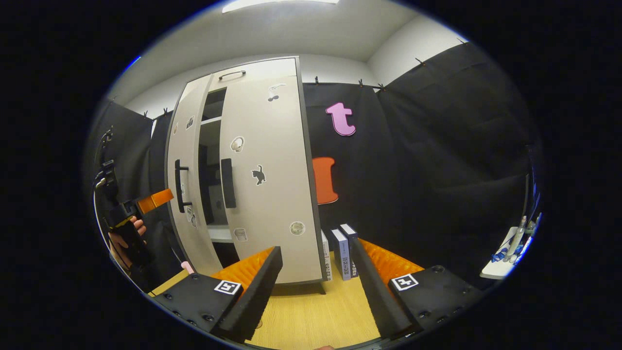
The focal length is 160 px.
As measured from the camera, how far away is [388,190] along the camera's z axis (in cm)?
98.0

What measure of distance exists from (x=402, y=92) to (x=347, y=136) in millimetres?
605

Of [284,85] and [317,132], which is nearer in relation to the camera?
[284,85]

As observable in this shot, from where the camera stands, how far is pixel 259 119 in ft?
1.322

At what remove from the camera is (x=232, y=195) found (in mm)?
362

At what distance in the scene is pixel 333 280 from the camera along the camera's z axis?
586 millimetres

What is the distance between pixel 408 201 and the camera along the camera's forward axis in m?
0.946

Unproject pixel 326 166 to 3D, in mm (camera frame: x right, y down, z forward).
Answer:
(90, -85, 925)

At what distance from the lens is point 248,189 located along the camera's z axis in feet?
1.286

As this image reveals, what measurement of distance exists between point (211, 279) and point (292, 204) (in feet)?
1.125

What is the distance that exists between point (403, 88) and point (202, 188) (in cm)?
146.4

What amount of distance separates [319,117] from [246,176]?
2.378ft

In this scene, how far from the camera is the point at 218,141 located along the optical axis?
2.065 ft

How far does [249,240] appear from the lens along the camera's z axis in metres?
0.389

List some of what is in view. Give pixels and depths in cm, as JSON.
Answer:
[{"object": "cabinet", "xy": [253, 170], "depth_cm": 39.5}]

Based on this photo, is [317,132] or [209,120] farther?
[317,132]

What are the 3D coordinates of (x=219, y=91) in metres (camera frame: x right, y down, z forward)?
(-0.350, -0.379, 0.425)

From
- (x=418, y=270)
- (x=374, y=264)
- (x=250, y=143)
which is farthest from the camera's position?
(x=250, y=143)
